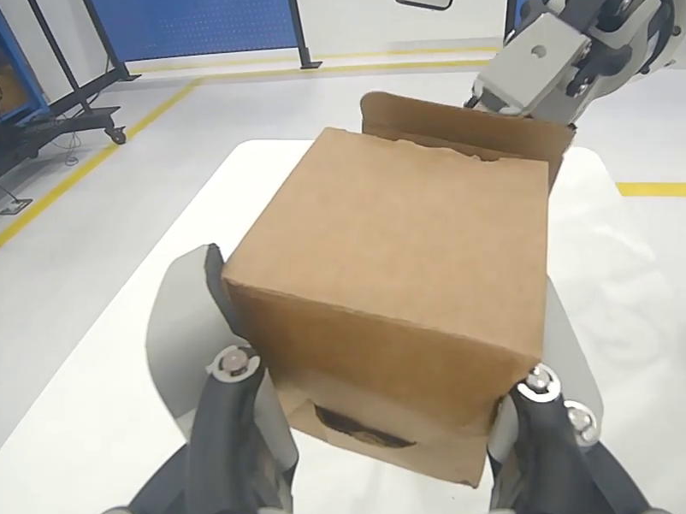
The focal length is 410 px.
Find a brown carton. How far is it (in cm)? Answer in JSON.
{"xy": [389, 281], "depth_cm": 9.4}
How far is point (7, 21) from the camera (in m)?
2.264
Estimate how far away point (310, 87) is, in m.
2.677
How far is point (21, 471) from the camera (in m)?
0.301
